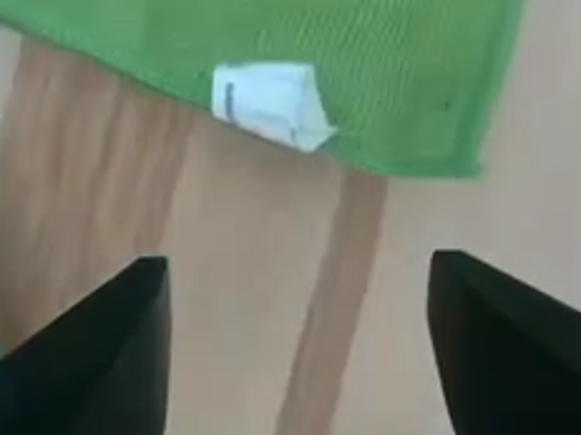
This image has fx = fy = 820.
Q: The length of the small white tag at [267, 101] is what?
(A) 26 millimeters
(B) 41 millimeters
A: A
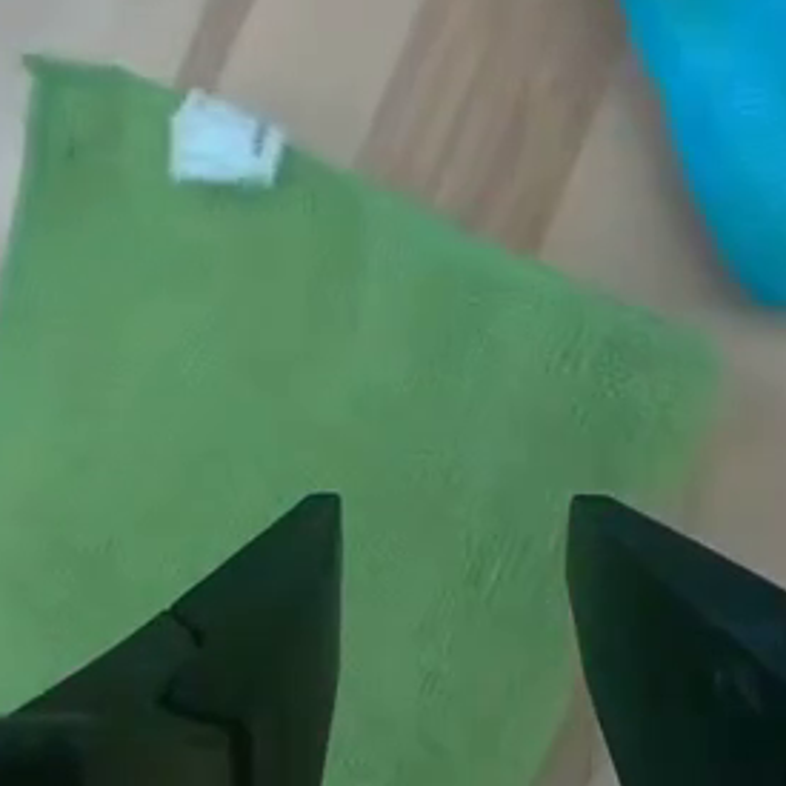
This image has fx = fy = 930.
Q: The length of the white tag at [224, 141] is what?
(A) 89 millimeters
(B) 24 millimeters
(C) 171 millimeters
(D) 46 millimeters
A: B
